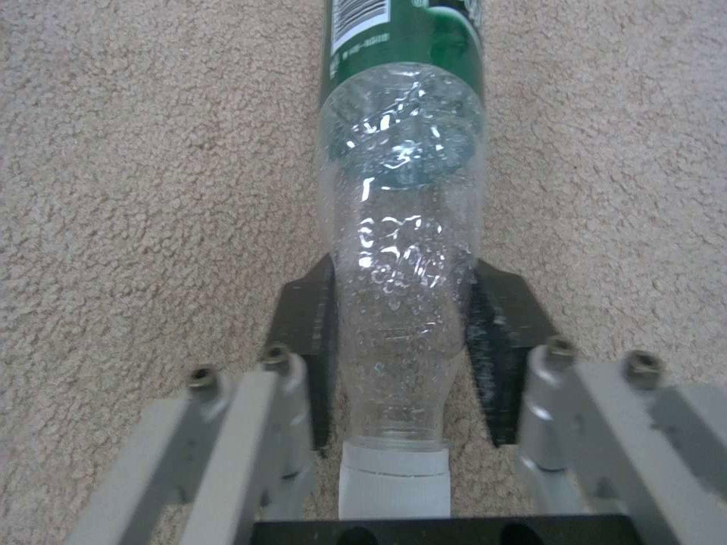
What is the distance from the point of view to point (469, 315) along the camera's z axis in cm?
11.1

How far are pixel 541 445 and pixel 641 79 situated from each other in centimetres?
15.6

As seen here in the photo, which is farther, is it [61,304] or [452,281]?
[61,304]

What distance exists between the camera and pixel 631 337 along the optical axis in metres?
0.14

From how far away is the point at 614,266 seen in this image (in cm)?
14.7

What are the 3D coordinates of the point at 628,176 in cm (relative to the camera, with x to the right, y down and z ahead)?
(11.2, -3.1, 15.7)

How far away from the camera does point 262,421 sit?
7.0 centimetres

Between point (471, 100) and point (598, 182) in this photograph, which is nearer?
point (471, 100)

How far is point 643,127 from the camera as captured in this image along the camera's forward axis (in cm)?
16.3

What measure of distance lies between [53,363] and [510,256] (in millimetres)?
168

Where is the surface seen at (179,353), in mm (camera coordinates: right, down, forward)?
(-66, 21, 131)

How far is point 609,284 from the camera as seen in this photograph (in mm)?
144

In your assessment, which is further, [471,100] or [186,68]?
[186,68]

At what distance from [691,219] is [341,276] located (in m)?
0.15

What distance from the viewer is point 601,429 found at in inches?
2.62

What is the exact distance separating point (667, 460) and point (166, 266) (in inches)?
5.81

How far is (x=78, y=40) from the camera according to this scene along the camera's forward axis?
159mm
